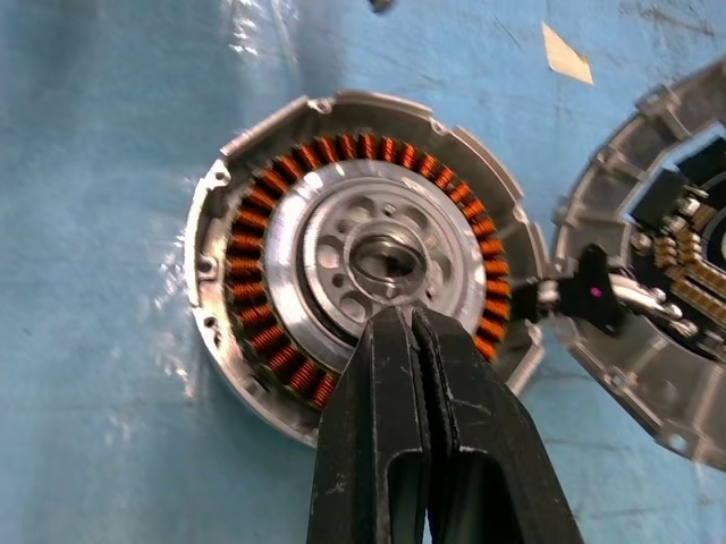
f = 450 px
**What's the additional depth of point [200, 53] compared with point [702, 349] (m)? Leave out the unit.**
0.055

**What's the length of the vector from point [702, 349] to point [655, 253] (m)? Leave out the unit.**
0.023

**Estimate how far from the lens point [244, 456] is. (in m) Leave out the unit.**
0.114

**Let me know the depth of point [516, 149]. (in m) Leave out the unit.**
0.169

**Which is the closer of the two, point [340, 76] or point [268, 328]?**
point [268, 328]

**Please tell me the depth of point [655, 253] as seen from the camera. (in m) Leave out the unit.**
0.098

